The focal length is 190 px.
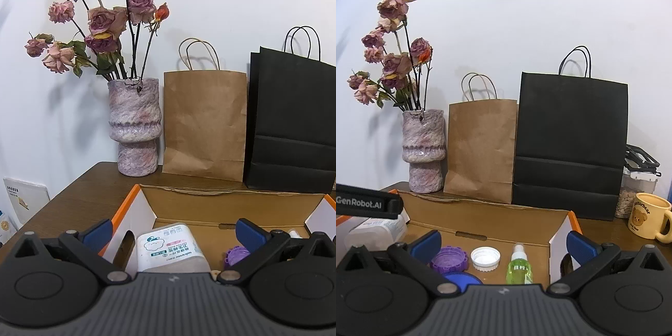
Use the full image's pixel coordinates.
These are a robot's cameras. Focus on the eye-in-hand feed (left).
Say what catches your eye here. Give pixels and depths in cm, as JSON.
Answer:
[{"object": "open cardboard box", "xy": [230, 204], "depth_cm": 29.3}, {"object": "purple ridged cap", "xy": [237, 256], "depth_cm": 22.2}, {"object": "brown paper bag", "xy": [205, 124], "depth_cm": 45.1}, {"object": "black paper bag", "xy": [297, 121], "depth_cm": 35.3}, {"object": "white cotton-bud container", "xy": [171, 249], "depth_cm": 17.4}]

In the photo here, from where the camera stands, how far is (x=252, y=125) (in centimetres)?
40.4

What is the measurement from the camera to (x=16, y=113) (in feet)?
2.114

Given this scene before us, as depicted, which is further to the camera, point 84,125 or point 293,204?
point 84,125

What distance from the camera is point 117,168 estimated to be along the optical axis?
1.789 ft

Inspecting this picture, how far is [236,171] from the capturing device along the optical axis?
1.505ft

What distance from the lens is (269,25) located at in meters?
0.362

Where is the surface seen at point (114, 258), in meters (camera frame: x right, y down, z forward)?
(-0.059, 0.098, 0.189)

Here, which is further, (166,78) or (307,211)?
(166,78)

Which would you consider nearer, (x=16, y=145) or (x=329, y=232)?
(x=329, y=232)

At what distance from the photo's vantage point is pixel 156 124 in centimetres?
45.9

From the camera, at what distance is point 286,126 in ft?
1.197

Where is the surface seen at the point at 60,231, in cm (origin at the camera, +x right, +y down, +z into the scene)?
(-19.2, 11.2, 29.3)

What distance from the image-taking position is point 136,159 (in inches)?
18.79

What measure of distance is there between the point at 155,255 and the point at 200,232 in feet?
0.474

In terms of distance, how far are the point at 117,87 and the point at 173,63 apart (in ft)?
0.582

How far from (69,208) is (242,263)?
37.9 centimetres

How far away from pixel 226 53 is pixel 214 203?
39.0 centimetres
